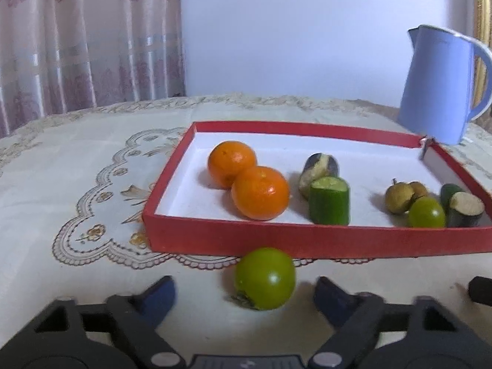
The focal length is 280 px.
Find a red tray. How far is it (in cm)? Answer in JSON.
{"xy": [192, 221], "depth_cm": 16.8}
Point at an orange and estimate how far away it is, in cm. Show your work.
Location: (259, 191)
Endpoints: (231, 193), (289, 193)
Size in the image = 289 - 231 = 58 px
Real size ≈ 4.4 cm
Distance = focal length × real size / size in the image = 280 × 4.4 / 58 = 21.2 cm
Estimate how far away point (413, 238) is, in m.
0.171
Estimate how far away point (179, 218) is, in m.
0.168
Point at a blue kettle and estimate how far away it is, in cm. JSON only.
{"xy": [436, 99], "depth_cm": 40.3}
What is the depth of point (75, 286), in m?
0.158
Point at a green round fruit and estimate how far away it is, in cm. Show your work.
Location: (266, 273)
Endpoints: (265, 247), (265, 309)
Size in the image = 309 - 247 = 62 px
Real size ≈ 3.4 cm
Distance = focal length × real size / size in the image = 280 × 3.4 / 62 = 15.4 cm
